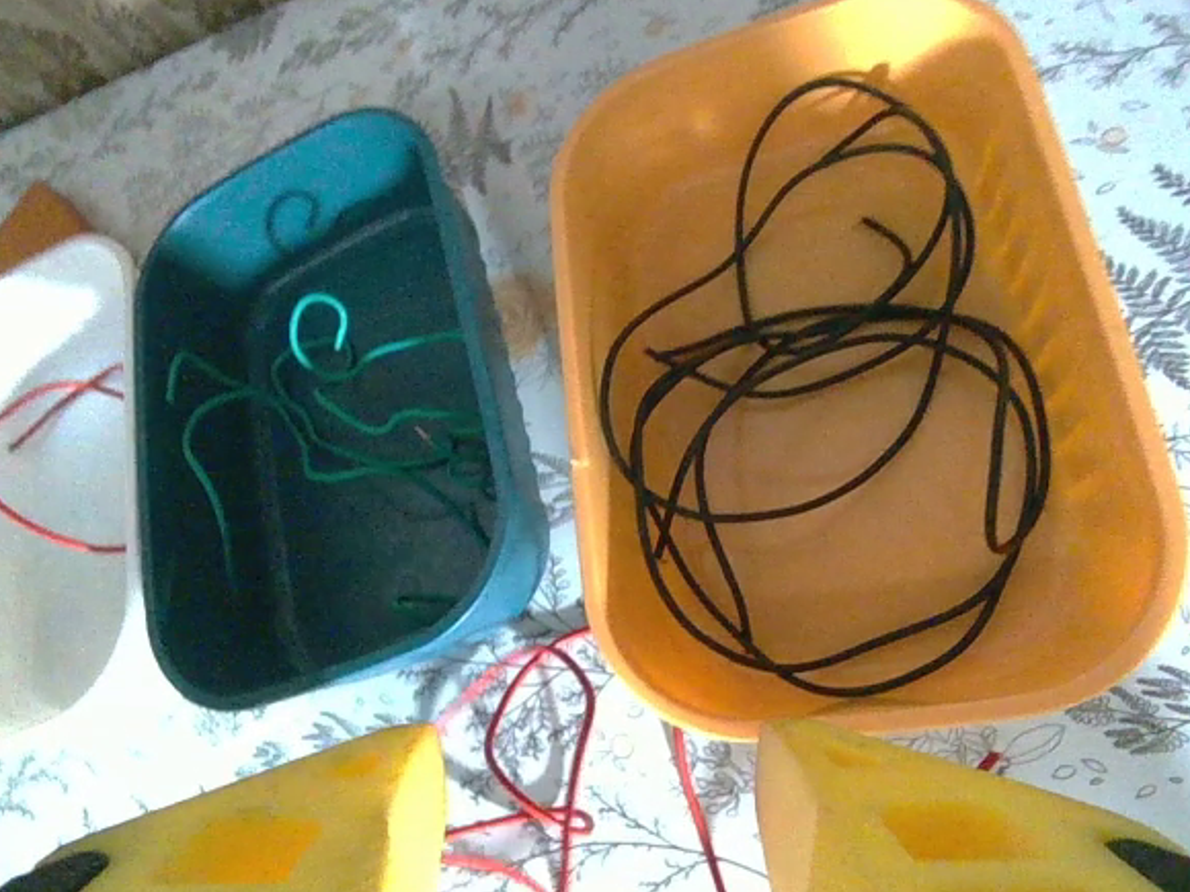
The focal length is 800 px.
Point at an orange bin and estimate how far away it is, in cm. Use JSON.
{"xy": [647, 171], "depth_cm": 33.4}
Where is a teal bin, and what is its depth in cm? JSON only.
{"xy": [345, 523], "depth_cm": 36.9}
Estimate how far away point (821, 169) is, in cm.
32.9
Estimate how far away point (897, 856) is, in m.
0.061
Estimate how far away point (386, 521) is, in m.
0.362
